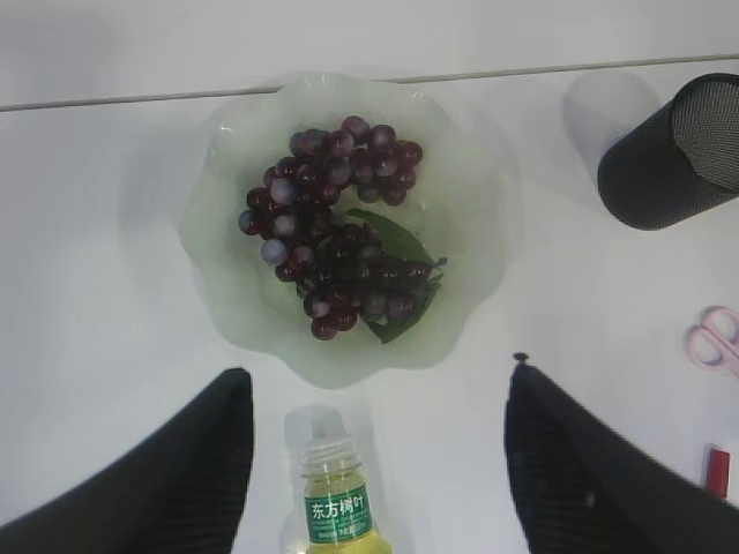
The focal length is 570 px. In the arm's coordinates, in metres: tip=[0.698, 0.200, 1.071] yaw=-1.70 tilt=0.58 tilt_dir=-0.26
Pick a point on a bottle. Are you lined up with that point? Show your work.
Bottle: pixel (342, 528)
Going straight down, the gripper lands at: (339, 385)
Gap right in the image ≈ 0.004 m
Gap up in the image ≈ -0.085 m
Image right, in the arm's axes = (cos(yaw), sin(yaw)) = (cos(-1.70), sin(-1.70)) = (-0.129, -0.992)
Image up, in the arm's axes = (-sin(yaw), cos(yaw)) = (0.992, -0.129)
Move = gap right × image right + gap up × image up = 0.004 × (-0.129, -0.992) + (-0.085) × (0.992, -0.129) = (-0.085, 0.007) m
New position = tip + move = (0.698, 0.200) + (-0.085, 0.007) = (0.613, 0.207) m
Length of the move = √((-0.085)² + 0.007²) = 0.085 m
Lined up (within 0.02 m)? 0.085 ≥ 0.02, so no
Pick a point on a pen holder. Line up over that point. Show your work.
Pen holder: pixel (673, 167)
Going straight down, the gripper lands at: (339, 385)
Gap right in the image ≈ 0.210 m
Gap up in the image ≈ 0.139 m
Image right, in the arm's axes = (cos(yaw), sin(yaw)) = (cos(-1.70), sin(-1.70)) = (-0.129, -0.992)
Image up, in the arm's axes = (-sin(yaw), cos(yaw)) = (0.992, -0.129)
Move = gap right × image right + gap up × image up = 0.210 × (-0.129, -0.992) + 0.139 × (0.992, -0.129) = (0.111, -0.226) m
New position = tip + move = (0.698, 0.200) + (0.111, -0.226) = (0.809, -0.026) m
Length of the move = √(0.111² + (-0.226)²) = 0.252 m
Lined up already (within 0.02 m)? 0.252 ≥ 0.02, so no
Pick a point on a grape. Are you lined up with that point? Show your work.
Grape: pixel (352, 124)
Going straight down, the gripper lands at: (339, 385)
Gap right in the image ≈ 0.005 m
Gap up in the image ≈ 0.171 m
Image right, in the arm's axes = (cos(yaw), sin(yaw)) = (cos(-1.70), sin(-1.70)) = (-0.129, -0.992)
Image up, in the arm's axes = (-sin(yaw), cos(yaw)) = (0.992, -0.129)
Move = gap right × image right + gap up × image up = 0.005 × (-0.129, -0.992) + 0.171 × (0.992, -0.129) = (0.169, -0.027) m
New position = tip + move = (0.698, 0.200) + (0.169, -0.027) = (0.867, 0.173) m
Length of the move = √(0.169² + (-0.027)²) = 0.171 m
Lined up (within 0.02 m)? 0.171 ≥ 0.02, so no
